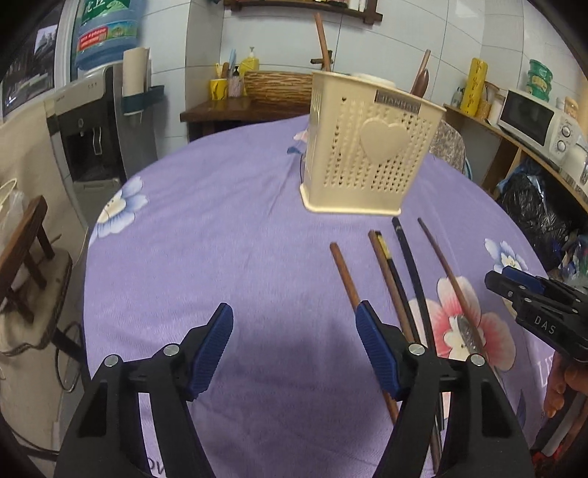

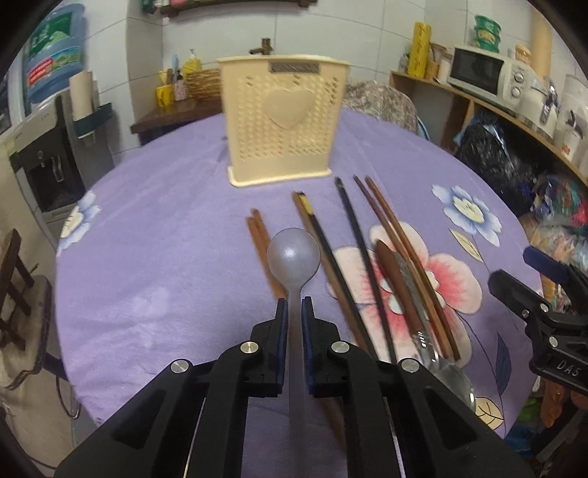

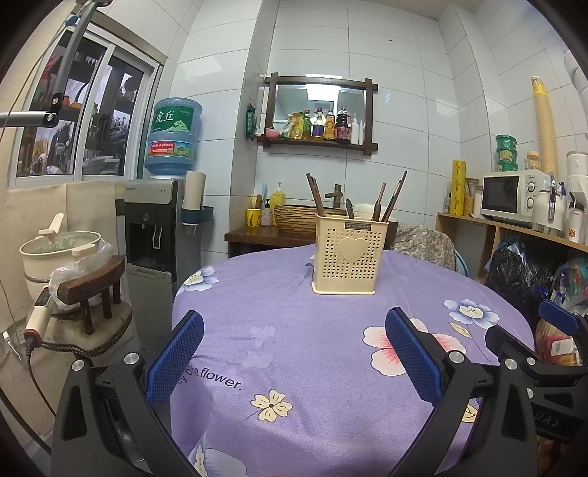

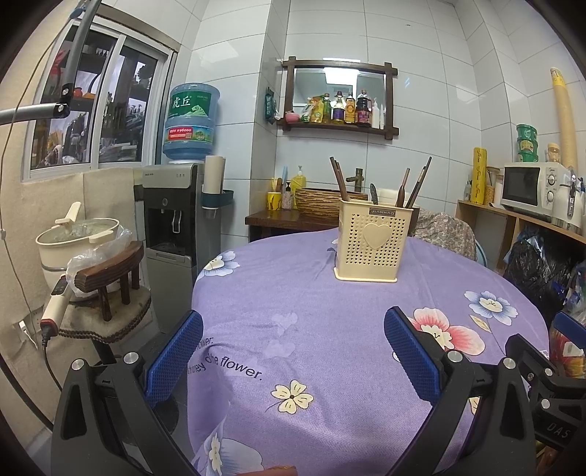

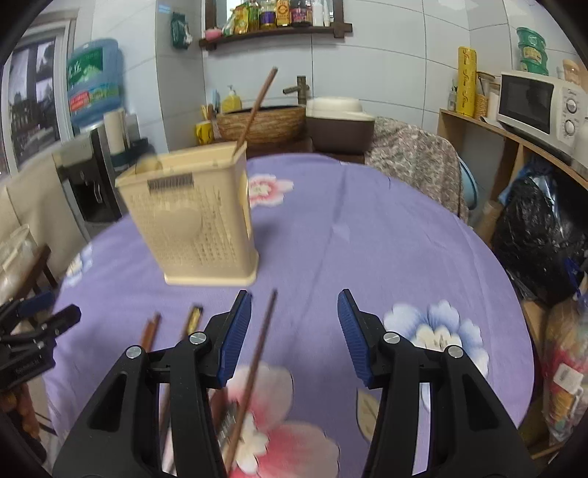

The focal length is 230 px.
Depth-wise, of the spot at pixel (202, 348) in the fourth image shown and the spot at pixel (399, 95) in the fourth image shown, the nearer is the spot at pixel (202, 348) in the fourth image shown.
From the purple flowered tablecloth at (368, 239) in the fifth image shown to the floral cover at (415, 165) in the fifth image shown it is 0.495 m.
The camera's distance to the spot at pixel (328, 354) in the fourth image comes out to 0.238 m.
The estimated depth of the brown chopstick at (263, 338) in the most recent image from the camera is 0.211 m.
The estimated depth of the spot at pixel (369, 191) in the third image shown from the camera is 1.387 m.
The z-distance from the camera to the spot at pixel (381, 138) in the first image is 0.195 m.
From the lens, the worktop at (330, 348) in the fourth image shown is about 0.248 m away.
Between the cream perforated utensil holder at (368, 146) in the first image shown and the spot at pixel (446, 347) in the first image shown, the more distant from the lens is the cream perforated utensil holder at (368, 146) in the first image shown.
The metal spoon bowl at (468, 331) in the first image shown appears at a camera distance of 0.160 m.
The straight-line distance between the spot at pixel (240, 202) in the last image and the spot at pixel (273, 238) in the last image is 0.133 m.
